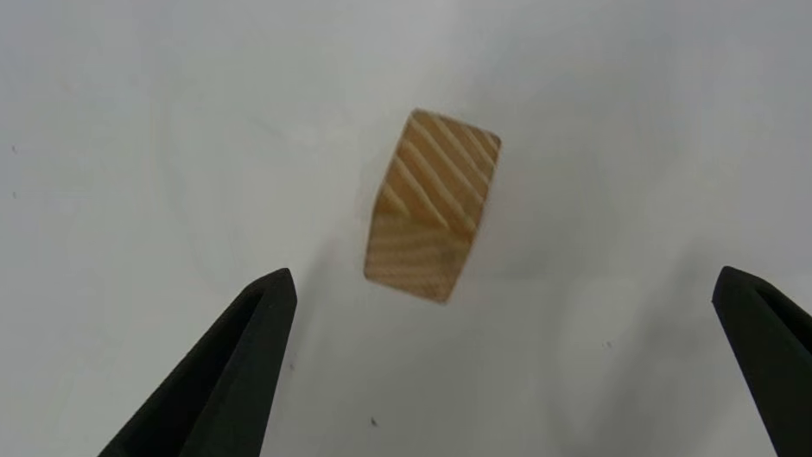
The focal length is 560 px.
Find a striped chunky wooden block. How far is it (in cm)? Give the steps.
Position in the image: (434, 188)
Edge pixels: (401, 289), (457, 121)
Apparent size = √((457 − 401)² + (289 − 121)²) = 177 px
Physical size ≈ 4.7 cm
Distance from the camera = focal length × physical size ÷ apparent size = 560 × 4.7 ÷ 177 = 14.9 cm
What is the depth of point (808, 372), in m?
0.089
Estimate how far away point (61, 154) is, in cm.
14.6
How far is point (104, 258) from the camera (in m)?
0.154
